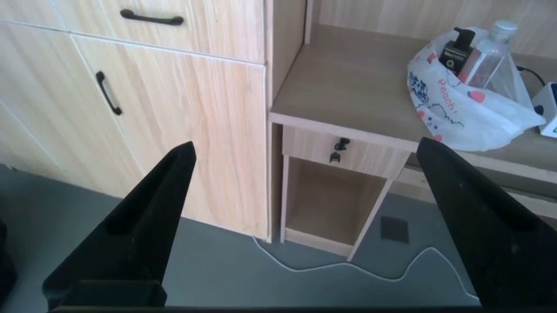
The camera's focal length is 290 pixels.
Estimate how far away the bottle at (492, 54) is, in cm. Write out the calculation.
True size: about 5.2 cm
Endpoints: (476, 44), (501, 61)
Apparent size = sqrt((501 - 476)^2 + (61 - 44)^2) = 30 px
Distance from the camera = focal length * true size / apparent size = 290 * 5.2 / 30 = 50.3 cm
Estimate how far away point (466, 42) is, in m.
0.598
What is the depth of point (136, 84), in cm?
64.0
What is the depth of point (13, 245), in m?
1.080
